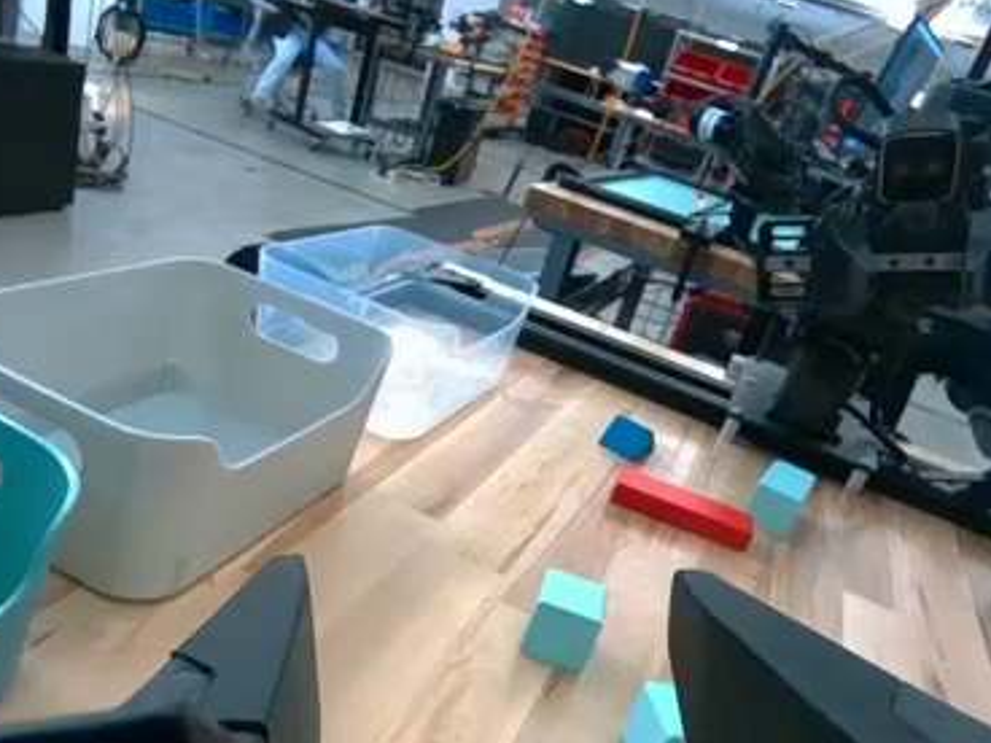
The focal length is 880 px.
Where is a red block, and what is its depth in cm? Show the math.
Position in the image: (653, 496)
Endpoints: (619, 483), (750, 532)
Size in pixels = sqrt((750 - 619)^2 + (532 - 483)^2) = 140 px
True size: about 8.5 cm
Distance = focal length * true size / size in pixels = 880 * 8.5 / 140 = 53.4 cm
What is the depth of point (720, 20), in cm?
371.1
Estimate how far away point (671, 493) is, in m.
0.550
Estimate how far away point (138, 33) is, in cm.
422.6
